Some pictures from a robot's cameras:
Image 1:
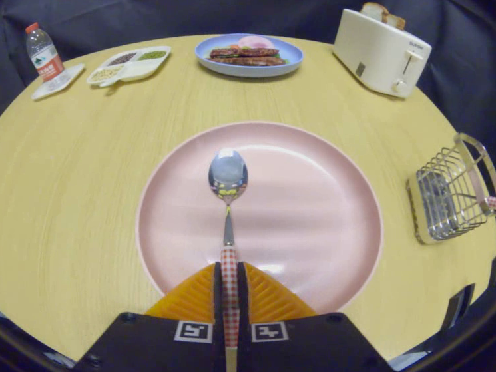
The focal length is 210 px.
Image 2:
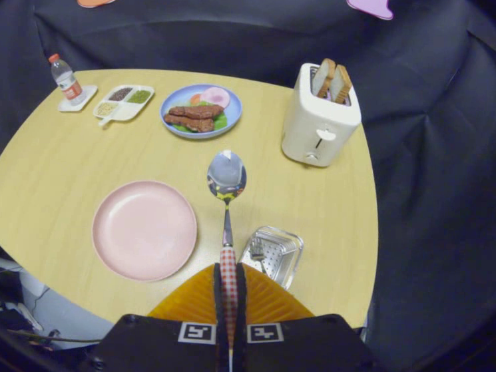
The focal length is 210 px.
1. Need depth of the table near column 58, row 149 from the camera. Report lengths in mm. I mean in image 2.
405 mm
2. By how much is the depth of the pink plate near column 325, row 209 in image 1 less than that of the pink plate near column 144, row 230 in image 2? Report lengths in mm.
167 mm
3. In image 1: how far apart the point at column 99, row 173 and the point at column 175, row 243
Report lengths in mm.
128 mm
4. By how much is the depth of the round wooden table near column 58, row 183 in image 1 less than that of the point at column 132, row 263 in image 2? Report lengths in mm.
132 mm
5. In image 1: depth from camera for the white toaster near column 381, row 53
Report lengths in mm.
239 mm
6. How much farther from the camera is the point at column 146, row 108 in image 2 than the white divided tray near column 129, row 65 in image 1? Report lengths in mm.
205 mm
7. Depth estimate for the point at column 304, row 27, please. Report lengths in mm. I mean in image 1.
485 mm
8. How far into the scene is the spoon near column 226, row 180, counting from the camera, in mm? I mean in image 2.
197 mm
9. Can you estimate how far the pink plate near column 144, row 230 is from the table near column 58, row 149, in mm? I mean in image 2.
395 mm
